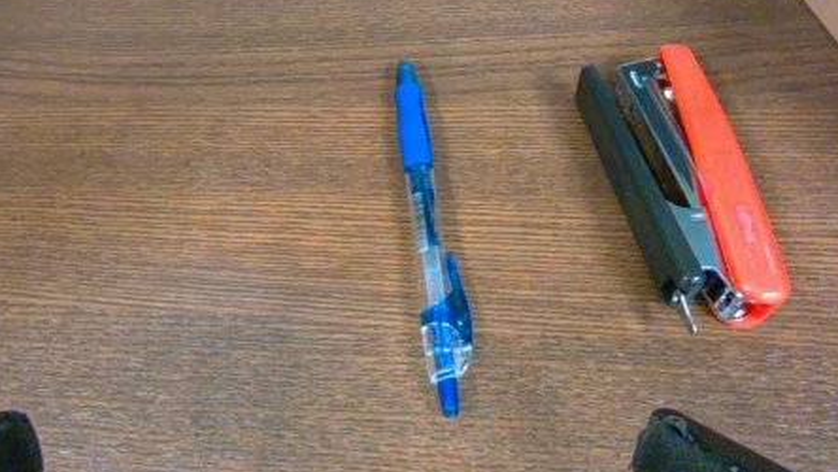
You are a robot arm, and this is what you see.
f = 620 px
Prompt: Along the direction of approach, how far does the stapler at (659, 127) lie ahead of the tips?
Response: around 5.2 inches

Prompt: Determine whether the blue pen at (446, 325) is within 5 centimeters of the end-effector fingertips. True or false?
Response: false

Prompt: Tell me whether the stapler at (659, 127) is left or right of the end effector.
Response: right

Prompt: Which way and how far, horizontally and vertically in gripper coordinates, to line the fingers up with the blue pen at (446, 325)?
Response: right 1.3 inches / down 1.6 inches

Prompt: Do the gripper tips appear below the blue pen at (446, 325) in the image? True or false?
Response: true

